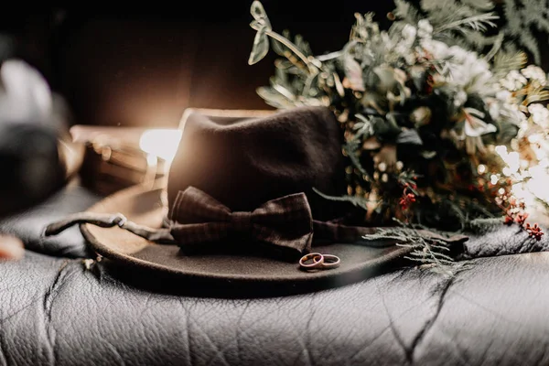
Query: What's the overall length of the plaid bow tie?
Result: roughly 4.8 inches
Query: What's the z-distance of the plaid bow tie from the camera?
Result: roughly 26.3 inches
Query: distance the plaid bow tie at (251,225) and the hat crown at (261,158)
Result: roughly 2.5 inches
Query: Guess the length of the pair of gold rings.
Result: roughly 1.3 inches
